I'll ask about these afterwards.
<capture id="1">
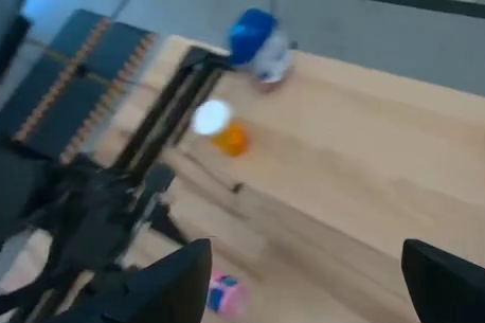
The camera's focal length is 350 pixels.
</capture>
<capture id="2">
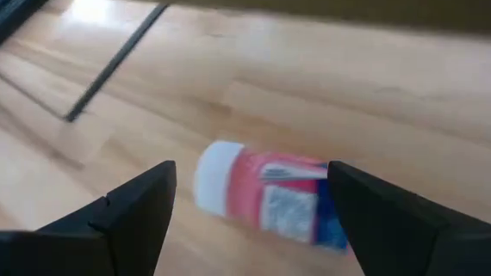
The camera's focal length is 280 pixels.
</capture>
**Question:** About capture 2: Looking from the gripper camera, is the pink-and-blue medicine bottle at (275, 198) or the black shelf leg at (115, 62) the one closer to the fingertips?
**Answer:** The pink-and-blue medicine bottle.

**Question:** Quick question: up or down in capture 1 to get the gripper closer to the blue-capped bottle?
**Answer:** Up.

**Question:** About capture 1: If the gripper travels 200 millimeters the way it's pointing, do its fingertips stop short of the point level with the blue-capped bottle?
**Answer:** Yes.

